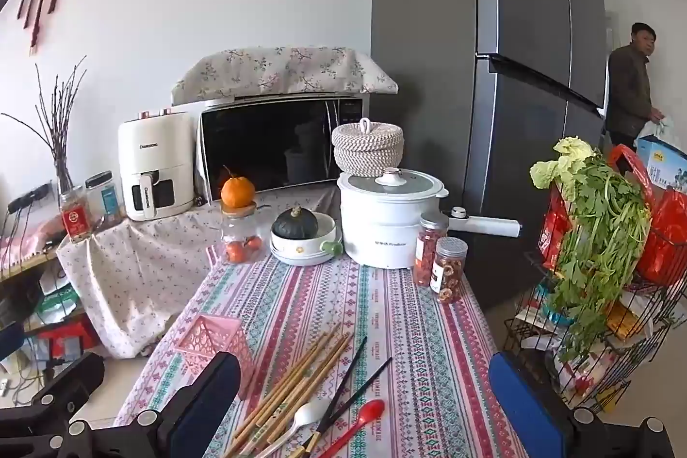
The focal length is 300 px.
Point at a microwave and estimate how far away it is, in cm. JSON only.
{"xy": [273, 140], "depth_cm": 70.1}
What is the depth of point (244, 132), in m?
0.650
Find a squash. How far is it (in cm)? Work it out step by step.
Pixel: (297, 223)
Opposite edges: (274, 222), (317, 222)
Apparent span = 317 - 274 = 43 px
Actual span ≈ 9.8 cm
Distance = focal length · actual span / apparent span = 300 · 9.8 / 43 = 68.4 cm
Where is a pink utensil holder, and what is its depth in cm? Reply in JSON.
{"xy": [211, 335], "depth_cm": 39.3}
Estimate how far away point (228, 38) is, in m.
0.707
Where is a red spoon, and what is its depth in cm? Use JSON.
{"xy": [373, 409], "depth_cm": 36.3}
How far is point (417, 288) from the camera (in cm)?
60.7
